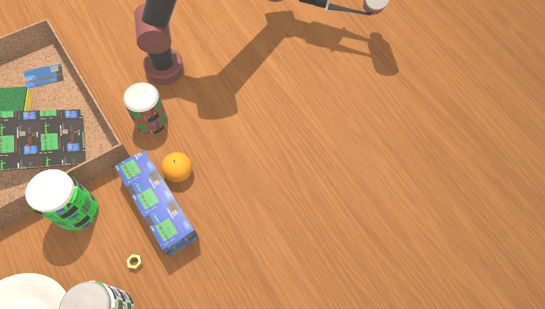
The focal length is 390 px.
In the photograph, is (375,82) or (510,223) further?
(375,82)

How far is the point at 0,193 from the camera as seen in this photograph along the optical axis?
81.4cm

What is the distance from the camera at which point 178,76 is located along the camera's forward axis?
95.3 centimetres

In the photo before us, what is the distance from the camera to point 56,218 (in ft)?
2.319

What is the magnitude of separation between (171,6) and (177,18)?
0.955 ft

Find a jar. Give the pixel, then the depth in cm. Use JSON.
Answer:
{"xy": [62, 199], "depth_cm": 68.0}

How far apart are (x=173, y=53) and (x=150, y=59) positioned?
7.0 cm

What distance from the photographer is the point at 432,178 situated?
2.938ft

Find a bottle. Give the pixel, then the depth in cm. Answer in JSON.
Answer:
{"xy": [374, 6], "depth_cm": 85.4}

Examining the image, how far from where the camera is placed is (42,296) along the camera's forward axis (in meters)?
0.732

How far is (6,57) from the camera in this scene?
0.938 meters

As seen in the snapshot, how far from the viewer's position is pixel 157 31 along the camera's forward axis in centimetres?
79.9

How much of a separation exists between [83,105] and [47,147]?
13.7 cm

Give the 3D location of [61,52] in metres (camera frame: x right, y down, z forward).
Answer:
(-0.530, -0.256, 0.974)

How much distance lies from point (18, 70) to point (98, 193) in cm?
39.4

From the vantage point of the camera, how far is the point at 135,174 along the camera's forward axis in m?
0.784

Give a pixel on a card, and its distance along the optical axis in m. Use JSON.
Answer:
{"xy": [43, 76], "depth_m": 0.940}

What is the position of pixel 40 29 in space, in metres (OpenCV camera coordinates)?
(-0.558, -0.301, 0.933)

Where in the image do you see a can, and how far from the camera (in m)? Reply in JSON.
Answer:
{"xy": [145, 108], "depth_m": 0.800}

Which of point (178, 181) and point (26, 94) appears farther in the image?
point (26, 94)
